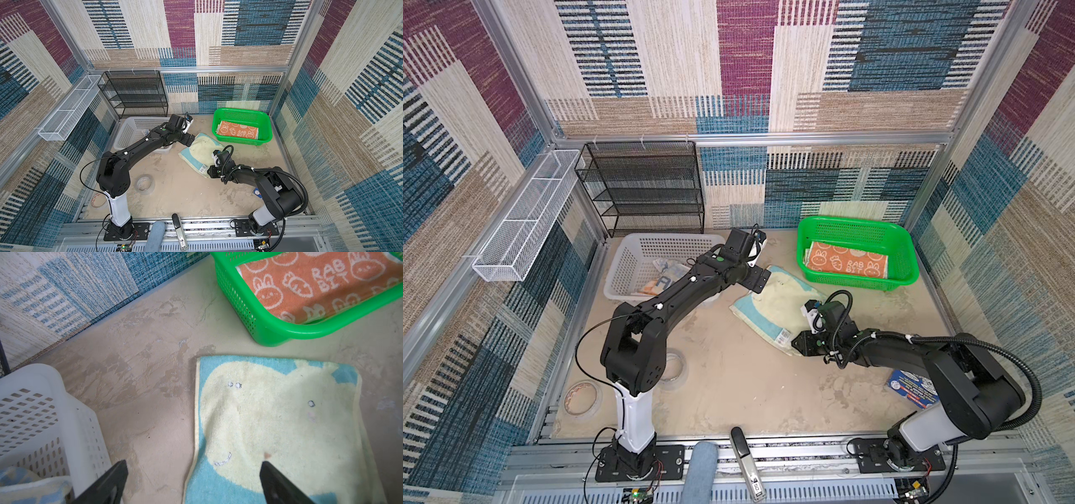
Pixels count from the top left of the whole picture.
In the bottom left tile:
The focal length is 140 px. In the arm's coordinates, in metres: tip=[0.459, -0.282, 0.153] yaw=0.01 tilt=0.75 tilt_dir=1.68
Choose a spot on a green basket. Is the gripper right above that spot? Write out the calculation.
Green basket: pixel (283, 332)
Going straight down, the gripper lands at: (200, 433)
Offset right in the picture ~ 0.103 m
Offset up in the picture ~ 0.110 m
Picture right, in the arm's axes = (cos(yaw), sin(yaw)) = (cos(0.01), sin(0.01)) = (1.000, 0.010)
Picture up, in the arm's axes = (-sin(yaw), cos(yaw)) = (-0.010, 1.000)
Move = offset right * picture right + offset up * picture up = 0.103 * (1.000, 0.010) + 0.110 * (-0.010, 1.000) = (0.102, 0.111) m
New position = tip + move = (0.459, -0.282) + (0.102, 0.111) = (0.561, -0.171) m
Length of the move = sqrt(0.102**2 + 0.111**2) = 0.151 m
Lined up (within 0.02 m)? 0.151 >= 0.02, so no
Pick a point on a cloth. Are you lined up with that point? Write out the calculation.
Cloth: pixel (272, 415)
Going straight down, the gripper lands at: (200, 433)
Offset right in the picture ~ 0.116 m
Offset up in the picture ~ 0.023 m
Picture right, in the arm's axes = (cos(yaw), sin(yaw)) = (cos(0.01), sin(0.01)) = (1.000, 0.010)
Picture up, in the arm's axes = (-sin(yaw), cos(yaw)) = (-0.010, 1.000)
Move = offset right * picture right + offset up * picture up = 0.116 * (1.000, 0.010) + 0.023 * (-0.010, 1.000) = (0.116, 0.024) m
New position = tip + move = (0.459, -0.282) + (0.116, 0.024) = (0.575, -0.258) m
Length of the move = sqrt(0.116**2 + 0.024**2) = 0.118 m
Lined up (within 0.02 m)? 0.118 >= 0.02, so no
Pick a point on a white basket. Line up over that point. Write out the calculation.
White basket: pixel (43, 405)
Going straight down, the gripper lands at: (200, 433)
Offset right in the picture ~ -0.224 m
Offset up in the picture ~ 0.040 m
Picture right, in the arm's axes = (cos(yaw), sin(yaw)) = (cos(0.01), sin(0.01)) = (1.000, 0.010)
Picture up, in the arm's axes = (-sin(yaw), cos(yaw)) = (-0.010, 1.000)
Move = offset right * picture right + offset up * picture up = -0.224 * (1.000, 0.010) + 0.040 * (-0.010, 1.000) = (-0.224, 0.038) m
New position = tip + move = (0.459, -0.282) + (-0.224, 0.038) = (0.235, -0.244) m
Length of the move = sqrt((-0.224)**2 + 0.038**2) = 0.227 m
Lined up before the move (within 0.02 m)? 0.227 >= 0.02, so no
